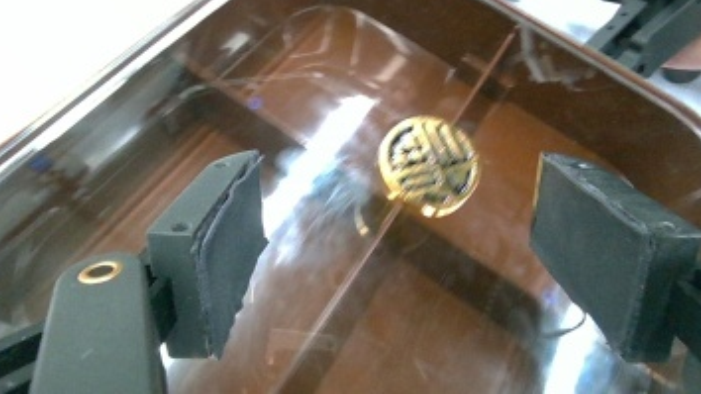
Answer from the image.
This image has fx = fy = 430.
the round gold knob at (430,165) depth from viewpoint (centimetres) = 13.8
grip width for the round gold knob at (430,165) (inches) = 1.3
